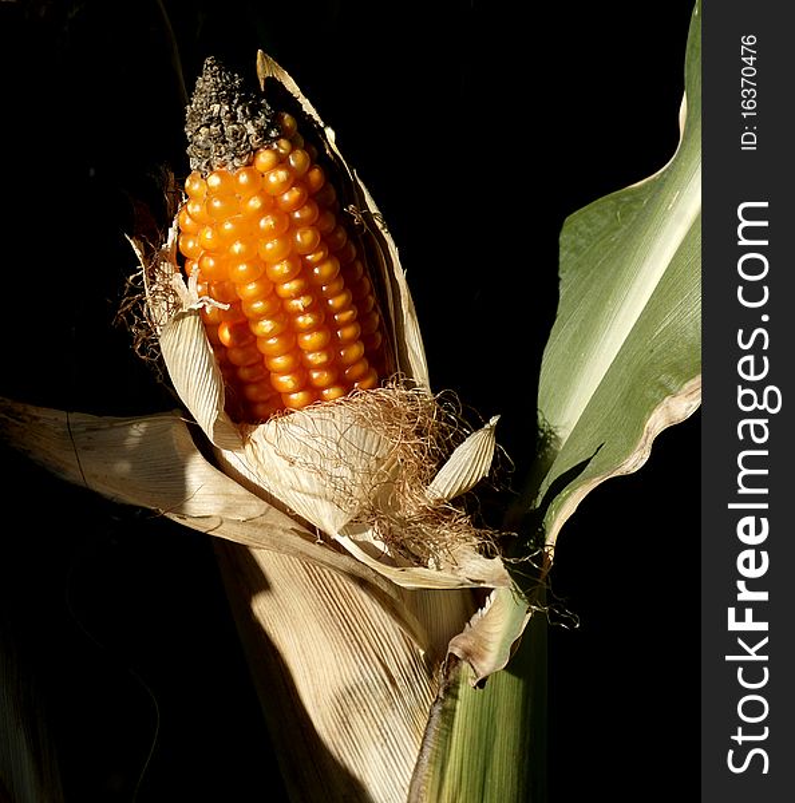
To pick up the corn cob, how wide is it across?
43 mm

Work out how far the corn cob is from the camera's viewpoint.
397 mm

